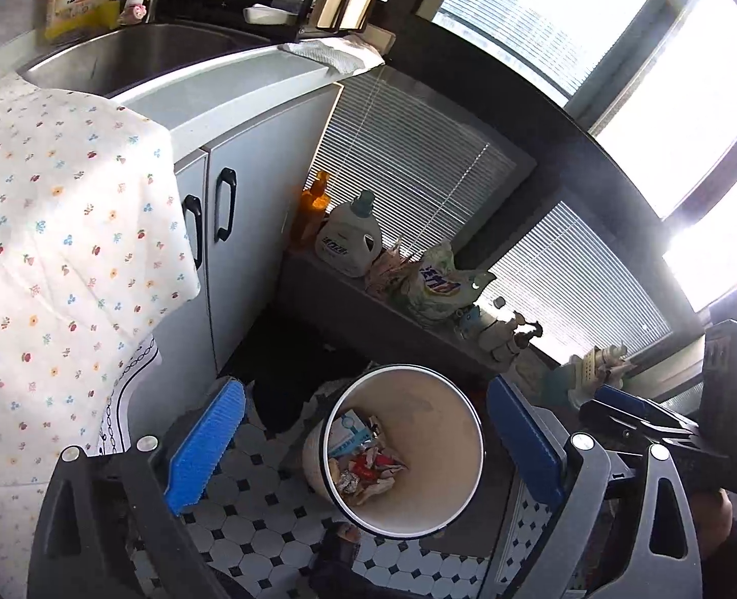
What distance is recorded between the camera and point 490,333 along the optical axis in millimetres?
913

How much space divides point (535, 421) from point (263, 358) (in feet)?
3.489

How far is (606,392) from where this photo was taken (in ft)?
0.732

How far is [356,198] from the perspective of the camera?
718 mm

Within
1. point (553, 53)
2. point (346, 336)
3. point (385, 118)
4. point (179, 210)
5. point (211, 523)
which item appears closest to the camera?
point (179, 210)

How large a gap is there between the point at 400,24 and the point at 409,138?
0.899ft

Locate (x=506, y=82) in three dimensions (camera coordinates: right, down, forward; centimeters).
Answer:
(27.7, -42.8, 46.7)

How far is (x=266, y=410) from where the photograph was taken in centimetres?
95.5

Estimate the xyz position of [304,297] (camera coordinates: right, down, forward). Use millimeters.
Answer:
(-203, -7, 989)

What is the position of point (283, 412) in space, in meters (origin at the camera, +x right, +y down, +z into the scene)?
(-0.282, 0.380, 0.978)

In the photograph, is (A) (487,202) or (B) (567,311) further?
(B) (567,311)

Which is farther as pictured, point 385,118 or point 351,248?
point 351,248

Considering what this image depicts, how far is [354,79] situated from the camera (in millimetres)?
573

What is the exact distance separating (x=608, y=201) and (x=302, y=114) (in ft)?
2.225

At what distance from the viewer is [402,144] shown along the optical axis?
0.665 metres

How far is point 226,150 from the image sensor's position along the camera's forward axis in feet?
0.939

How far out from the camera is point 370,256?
2.712 ft

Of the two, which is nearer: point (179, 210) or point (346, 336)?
point (179, 210)

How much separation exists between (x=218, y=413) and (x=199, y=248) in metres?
0.301

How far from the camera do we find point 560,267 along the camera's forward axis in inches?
29.09

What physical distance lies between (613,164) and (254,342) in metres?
1.189

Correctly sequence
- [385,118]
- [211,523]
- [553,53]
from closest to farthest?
[553,53], [385,118], [211,523]

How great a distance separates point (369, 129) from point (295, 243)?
14.51 inches
